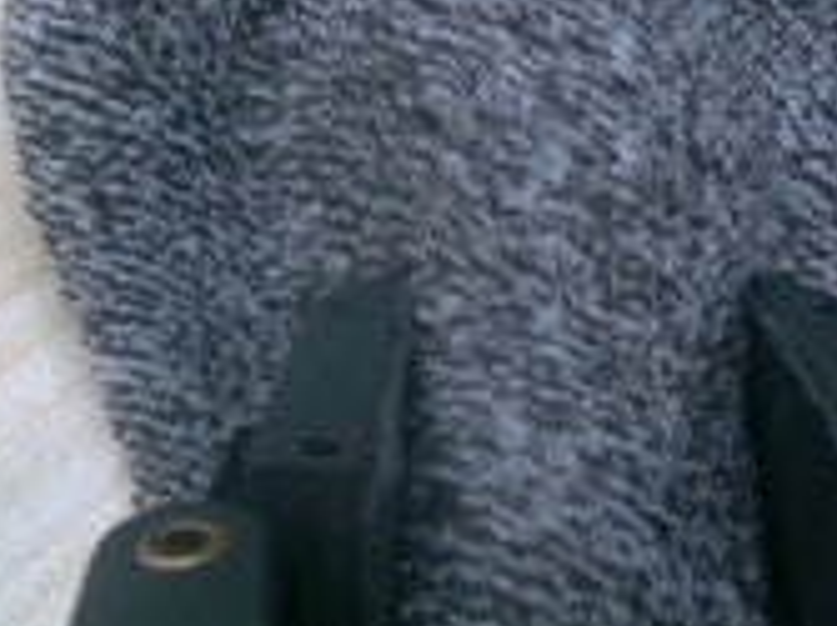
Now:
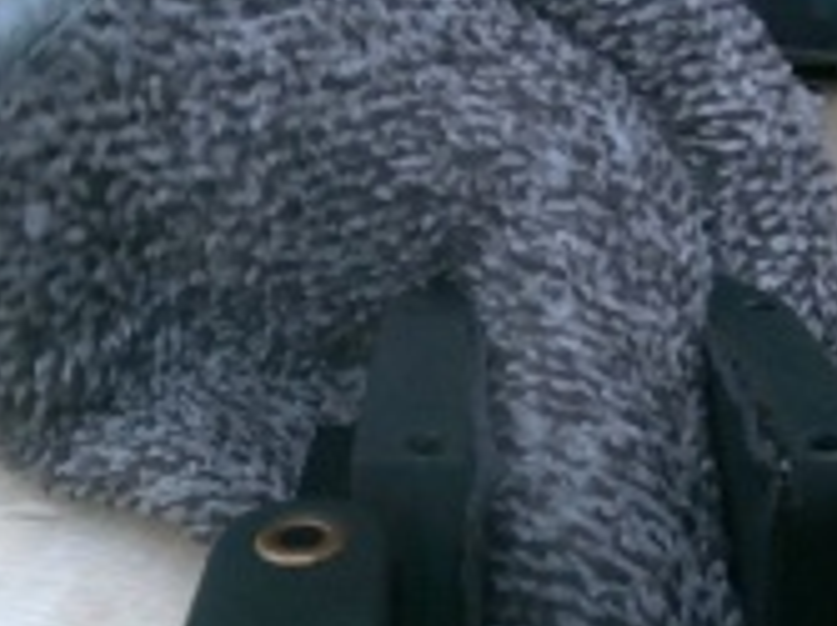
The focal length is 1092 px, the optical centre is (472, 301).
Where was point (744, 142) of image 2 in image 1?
moved
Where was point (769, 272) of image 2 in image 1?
moved
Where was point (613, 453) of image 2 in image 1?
moved
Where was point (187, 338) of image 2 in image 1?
moved
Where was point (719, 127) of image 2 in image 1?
moved
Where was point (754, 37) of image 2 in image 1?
moved
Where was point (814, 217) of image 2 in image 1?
moved
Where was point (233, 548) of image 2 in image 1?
on the gripper
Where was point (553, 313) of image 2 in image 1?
moved
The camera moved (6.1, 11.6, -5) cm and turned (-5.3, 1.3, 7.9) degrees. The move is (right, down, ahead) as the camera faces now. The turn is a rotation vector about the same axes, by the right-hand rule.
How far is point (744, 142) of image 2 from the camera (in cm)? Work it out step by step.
In image 1: it moved, so can't triangulate
Depth: about 9.6 cm
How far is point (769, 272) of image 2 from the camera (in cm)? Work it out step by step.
In image 1: it moved, so can't triangulate
Depth: about 9.7 cm
